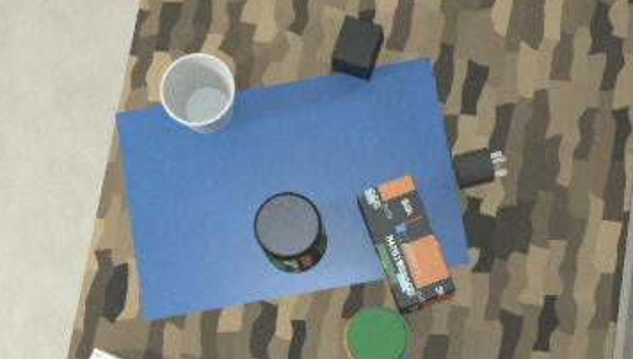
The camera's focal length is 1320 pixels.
Prompt: How far does the camera sit from the plug near (477, 167)? Measure in centimetres. Write numbers in words.
Response: One hundred forty-nine centimetres.

Prompt: Q: distance between the box near (406, 246) and the plug near (477, 167)? Measure in centimetres. Write numbers in words.
Response: Thirteen centimetres.

Prompt: From where the camera stands, is the box near (406, 246) or the surface at (61, 331) closer?
Response: The box near (406, 246).

Prompt: Range to the jar near (377, 342)? Measure in centimetres. Write numbers in words.
Response: One hundred thirty-nine centimetres.

Prompt: How far does the surface at (344, 66) lie from the point of view of this shot? Measure in centimetres. Write numbers in words.
Response: One hundred fifty-four centimetres.

